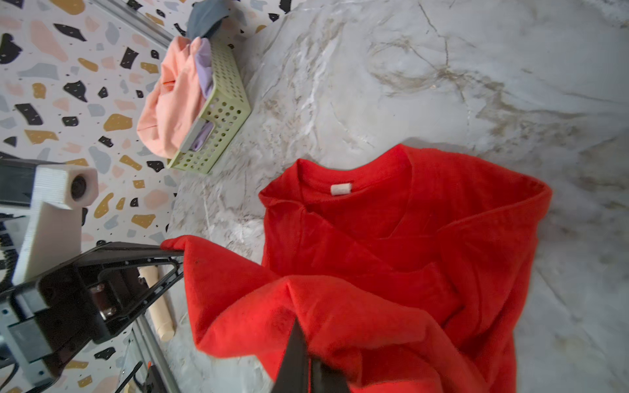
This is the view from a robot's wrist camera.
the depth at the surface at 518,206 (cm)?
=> 13.8 cm.
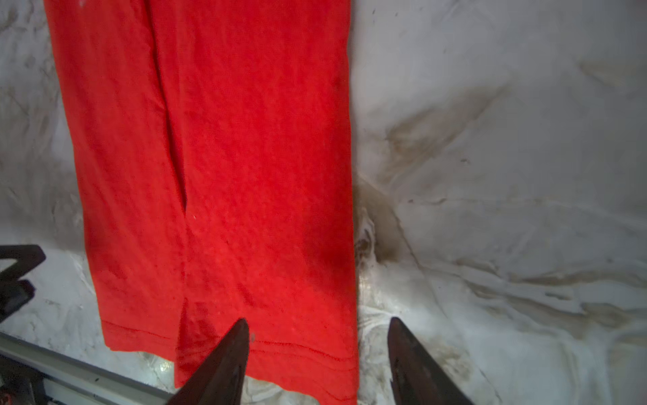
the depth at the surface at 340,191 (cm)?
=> 12.8 cm.
